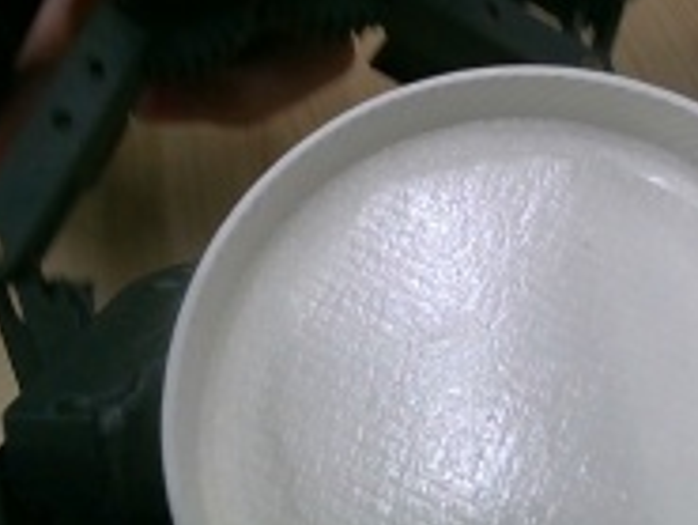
Distance of the spot at pixel (20, 209) from camera < 3.2 inches? Write 1 for yes and 0 for no. 0
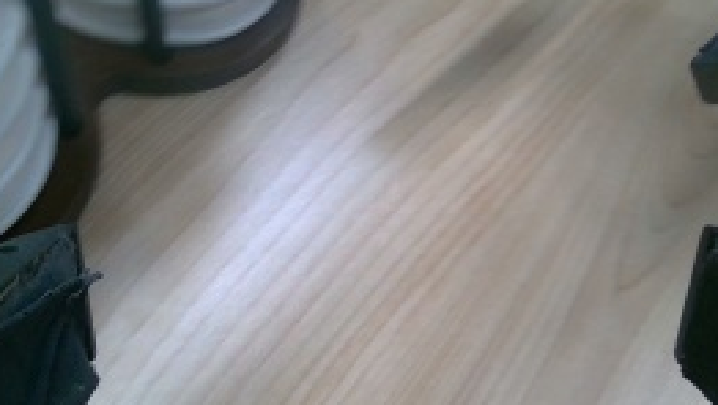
Distance of the spot at pixel (346, 190) from camera < 10 inches? Write 1 for yes and 0 for no. 1
